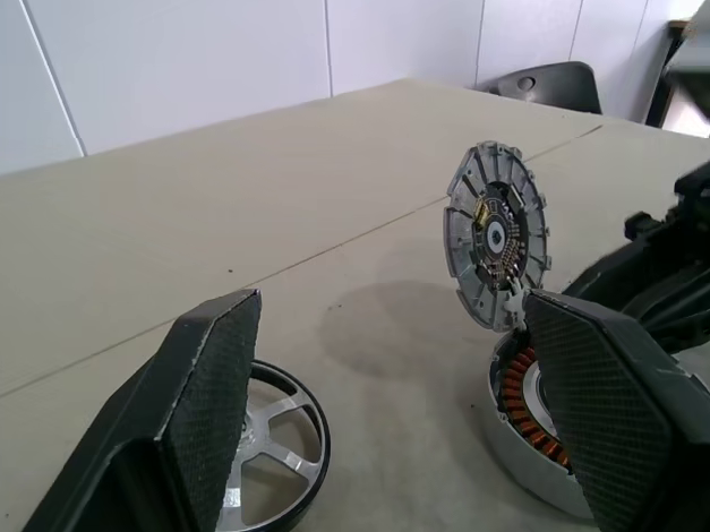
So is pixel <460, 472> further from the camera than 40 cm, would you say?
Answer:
no
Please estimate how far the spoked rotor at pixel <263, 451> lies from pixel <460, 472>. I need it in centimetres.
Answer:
8.5
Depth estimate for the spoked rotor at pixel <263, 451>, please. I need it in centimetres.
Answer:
18.9
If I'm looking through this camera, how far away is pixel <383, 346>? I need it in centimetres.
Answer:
25.3
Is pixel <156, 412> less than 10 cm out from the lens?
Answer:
yes
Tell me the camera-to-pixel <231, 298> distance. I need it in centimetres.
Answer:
9.6
